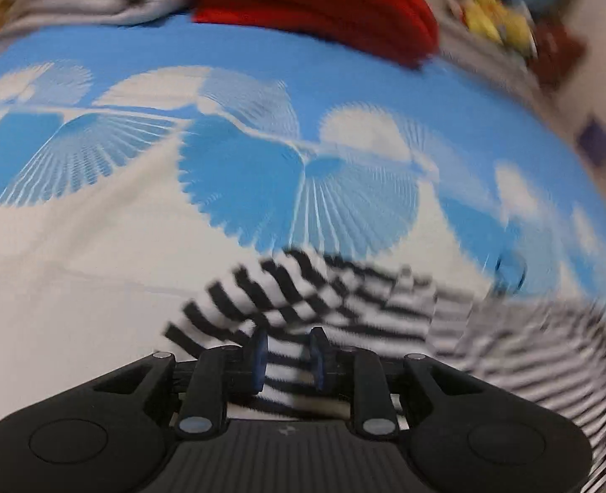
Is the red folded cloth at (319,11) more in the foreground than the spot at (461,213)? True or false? false
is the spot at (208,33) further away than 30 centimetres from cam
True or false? true
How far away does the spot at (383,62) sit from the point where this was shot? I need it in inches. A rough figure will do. ~23 inches
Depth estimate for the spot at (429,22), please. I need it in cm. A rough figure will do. ~52 centimetres
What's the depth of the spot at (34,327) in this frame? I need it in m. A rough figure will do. ~0.13 metres
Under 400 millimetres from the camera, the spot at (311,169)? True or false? true
